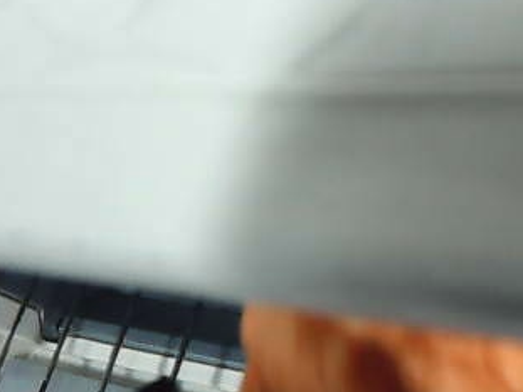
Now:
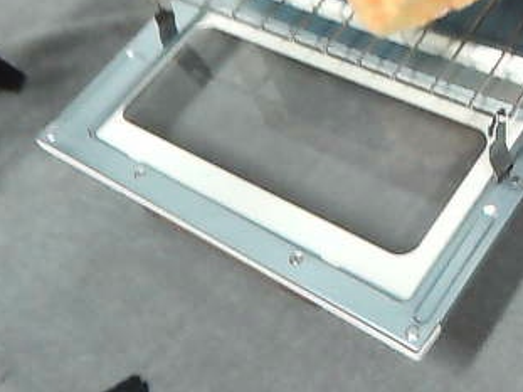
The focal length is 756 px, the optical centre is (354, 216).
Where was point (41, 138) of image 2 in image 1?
out of view
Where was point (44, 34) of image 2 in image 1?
out of view
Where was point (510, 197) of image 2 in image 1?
out of view
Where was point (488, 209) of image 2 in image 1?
out of view
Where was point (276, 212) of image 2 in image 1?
out of view
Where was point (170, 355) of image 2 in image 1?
out of view
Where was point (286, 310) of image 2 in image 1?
out of view
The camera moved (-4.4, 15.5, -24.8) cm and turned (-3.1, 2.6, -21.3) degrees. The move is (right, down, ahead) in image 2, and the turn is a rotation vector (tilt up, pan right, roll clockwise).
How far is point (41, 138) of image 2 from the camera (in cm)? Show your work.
Same point in image 1: out of view, so can't triangulate
Estimated depth ≈ 48.3 cm
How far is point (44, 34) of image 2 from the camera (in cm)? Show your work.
Same point in image 1: out of view, so can't triangulate
Estimated depth ≈ 60.3 cm
